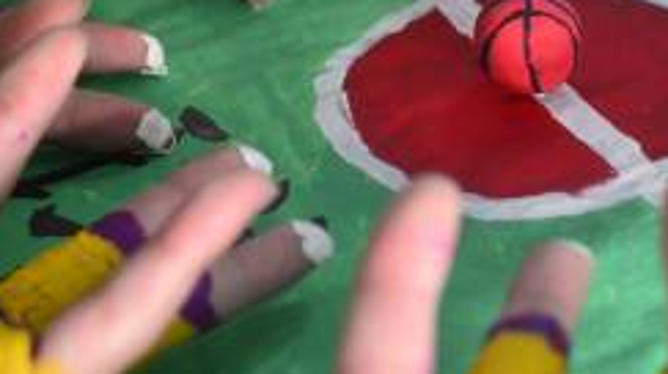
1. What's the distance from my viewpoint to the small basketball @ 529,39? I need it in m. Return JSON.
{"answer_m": 0.759}
